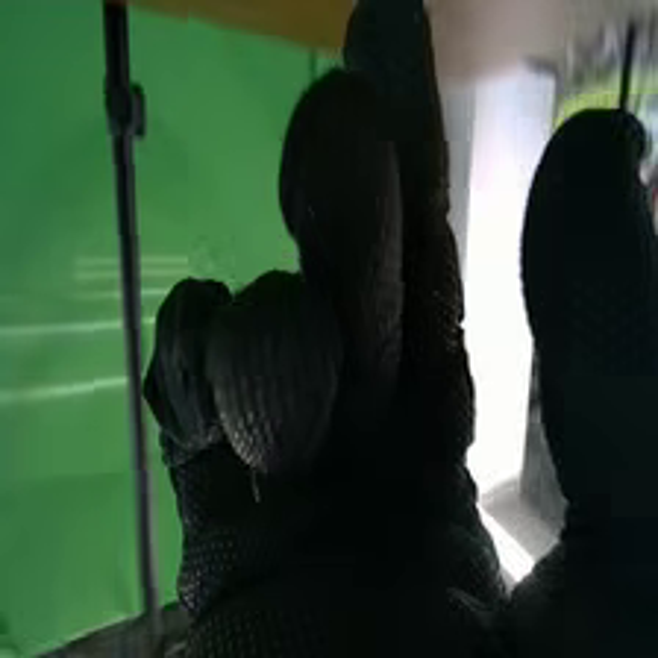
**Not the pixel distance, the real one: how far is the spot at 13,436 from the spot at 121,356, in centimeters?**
roughly 32.1 centimeters

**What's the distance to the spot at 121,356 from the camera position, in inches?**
roughly 45.6 inches

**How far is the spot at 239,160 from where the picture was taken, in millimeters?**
roughly 1192 millimeters

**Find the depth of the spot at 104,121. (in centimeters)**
roughly 106.6 centimeters

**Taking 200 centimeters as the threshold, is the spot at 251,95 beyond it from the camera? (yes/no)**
no

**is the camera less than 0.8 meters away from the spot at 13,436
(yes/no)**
no

